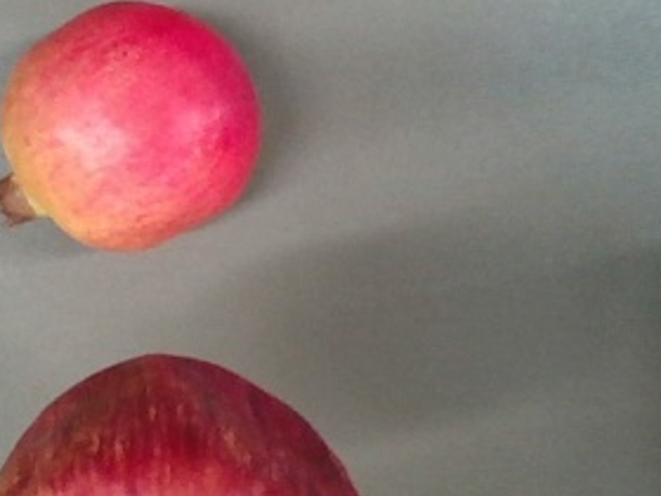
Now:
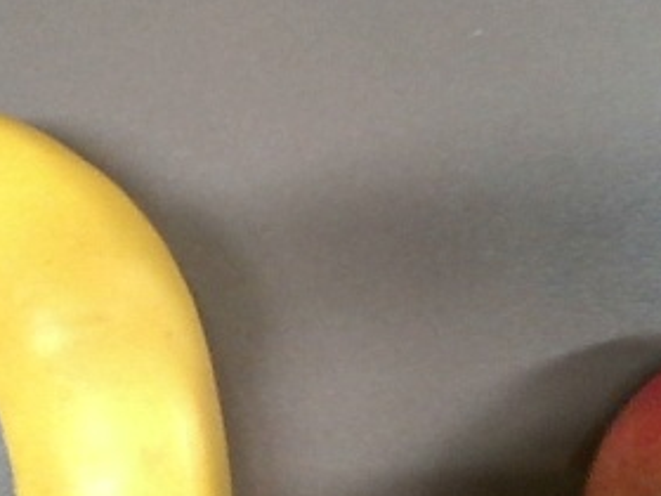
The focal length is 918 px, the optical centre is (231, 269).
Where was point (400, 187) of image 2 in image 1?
out of view
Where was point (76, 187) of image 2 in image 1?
out of view
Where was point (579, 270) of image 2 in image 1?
out of view
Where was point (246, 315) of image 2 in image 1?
out of view
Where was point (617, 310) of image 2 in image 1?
[73, 8]
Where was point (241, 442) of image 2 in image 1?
out of view
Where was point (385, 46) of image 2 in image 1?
out of view
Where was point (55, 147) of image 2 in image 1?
out of view
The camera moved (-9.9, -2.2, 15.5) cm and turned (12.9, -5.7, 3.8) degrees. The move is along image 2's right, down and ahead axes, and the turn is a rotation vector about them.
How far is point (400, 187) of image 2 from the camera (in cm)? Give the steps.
In image 1: out of view, so can't triangulate
Estimated depth ~ 17.9 cm
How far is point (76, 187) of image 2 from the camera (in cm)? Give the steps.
In image 1: out of view, so can't triangulate
Estimated depth ~ 15.7 cm
